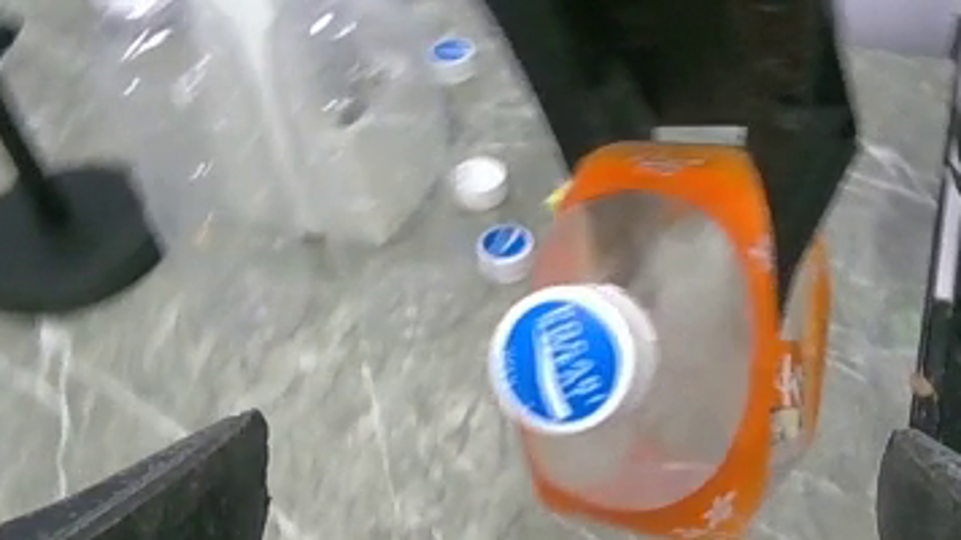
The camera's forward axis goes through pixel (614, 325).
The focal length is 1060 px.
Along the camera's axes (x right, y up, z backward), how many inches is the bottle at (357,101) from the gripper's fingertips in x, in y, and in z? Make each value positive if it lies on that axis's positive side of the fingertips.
(-4.1, 4.4, -11.8)
